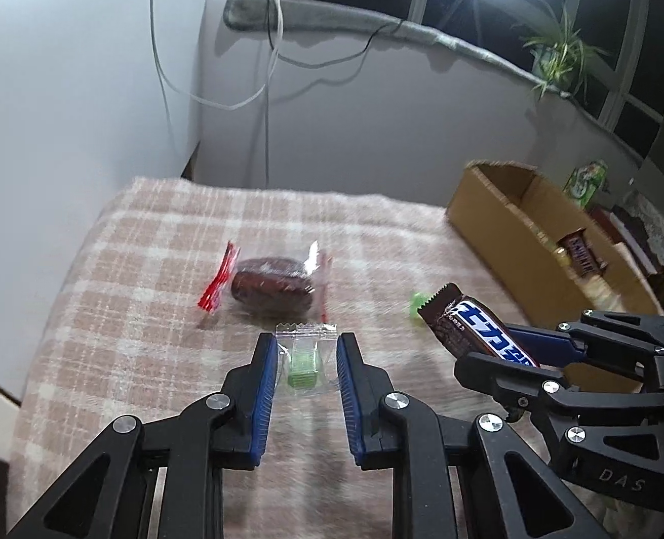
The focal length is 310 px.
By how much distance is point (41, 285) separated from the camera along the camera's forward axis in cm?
14.2

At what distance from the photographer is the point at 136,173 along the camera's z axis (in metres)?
0.300

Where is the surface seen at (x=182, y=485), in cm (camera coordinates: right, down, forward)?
(-3.0, 4.5, 4.7)

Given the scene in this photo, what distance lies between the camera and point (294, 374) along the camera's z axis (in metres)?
0.109

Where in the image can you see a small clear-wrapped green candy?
(305, 363)

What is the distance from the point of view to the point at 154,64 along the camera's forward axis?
0.905ft

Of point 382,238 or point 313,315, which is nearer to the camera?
point 313,315

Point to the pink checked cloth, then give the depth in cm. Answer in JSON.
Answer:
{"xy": [150, 281], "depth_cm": 18.1}

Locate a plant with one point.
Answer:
[561,52]

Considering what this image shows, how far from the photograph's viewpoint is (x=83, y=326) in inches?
5.67

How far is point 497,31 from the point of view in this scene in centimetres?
51.9

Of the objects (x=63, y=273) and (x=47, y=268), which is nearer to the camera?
(x=47, y=268)

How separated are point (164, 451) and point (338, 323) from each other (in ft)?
0.472

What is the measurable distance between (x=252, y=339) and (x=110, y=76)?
0.869 feet

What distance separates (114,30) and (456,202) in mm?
369

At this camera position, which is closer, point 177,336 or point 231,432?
point 231,432

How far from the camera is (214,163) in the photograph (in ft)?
2.144

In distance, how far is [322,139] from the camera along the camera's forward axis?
0.652 m

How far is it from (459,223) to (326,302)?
0.170m

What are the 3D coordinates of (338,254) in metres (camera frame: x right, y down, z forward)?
(0.005, -0.012, 0.239)
